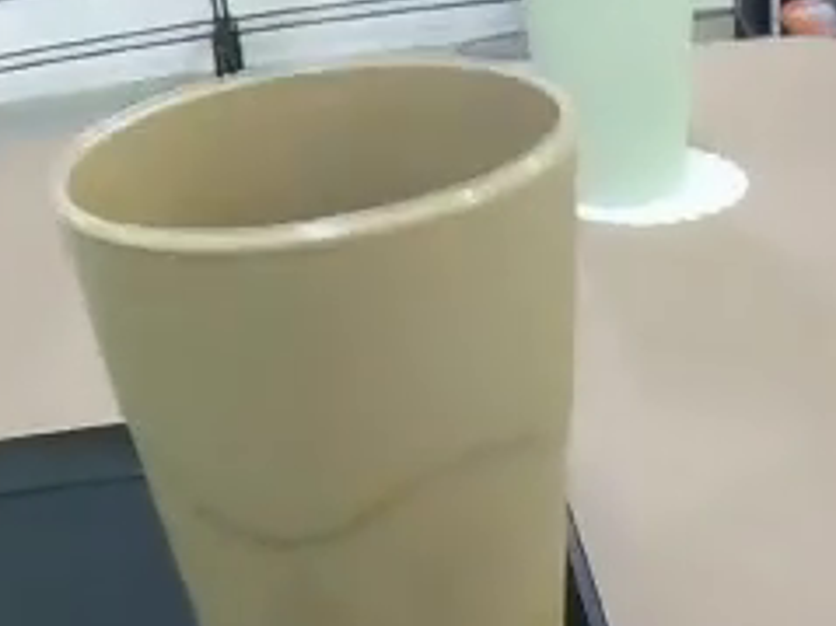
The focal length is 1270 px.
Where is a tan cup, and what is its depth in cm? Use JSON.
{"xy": [323, 260], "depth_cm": 16.8}
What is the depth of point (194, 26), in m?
3.84
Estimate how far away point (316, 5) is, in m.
3.87
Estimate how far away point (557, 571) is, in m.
0.23
